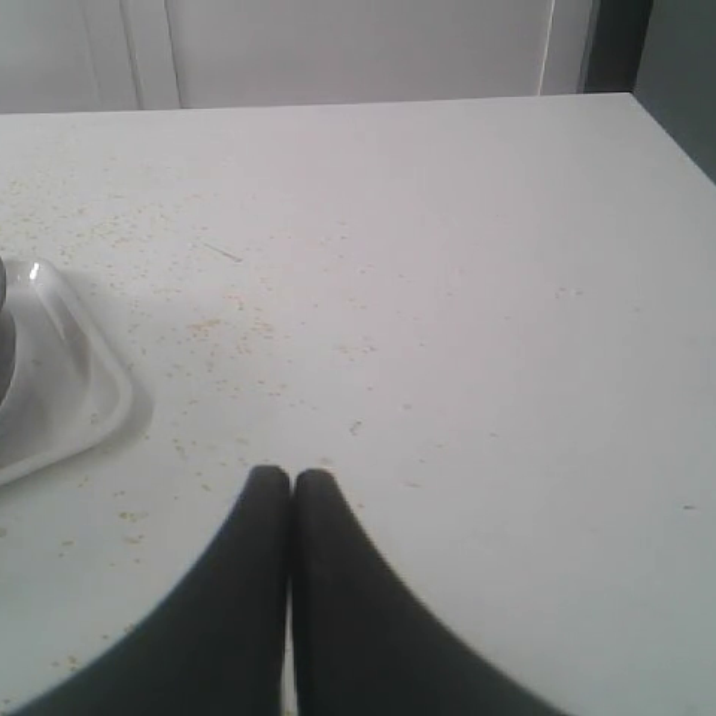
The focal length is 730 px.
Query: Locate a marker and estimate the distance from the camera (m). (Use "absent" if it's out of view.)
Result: absent
